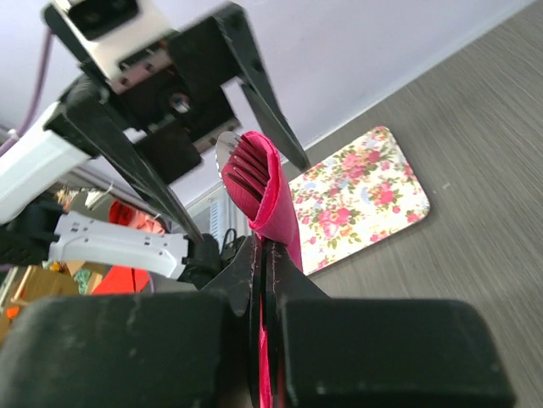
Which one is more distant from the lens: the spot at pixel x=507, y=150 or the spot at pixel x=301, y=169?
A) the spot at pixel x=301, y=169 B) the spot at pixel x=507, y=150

B)

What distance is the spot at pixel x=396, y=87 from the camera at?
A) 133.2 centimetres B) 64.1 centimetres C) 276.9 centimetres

B)

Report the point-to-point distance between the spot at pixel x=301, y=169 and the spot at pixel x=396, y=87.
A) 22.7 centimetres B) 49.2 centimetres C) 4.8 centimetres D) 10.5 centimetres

B)

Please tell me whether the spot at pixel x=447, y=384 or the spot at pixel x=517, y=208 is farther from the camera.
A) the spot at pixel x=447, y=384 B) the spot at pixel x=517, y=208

B)

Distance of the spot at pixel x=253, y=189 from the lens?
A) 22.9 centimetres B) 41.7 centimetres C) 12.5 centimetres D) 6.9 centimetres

C)

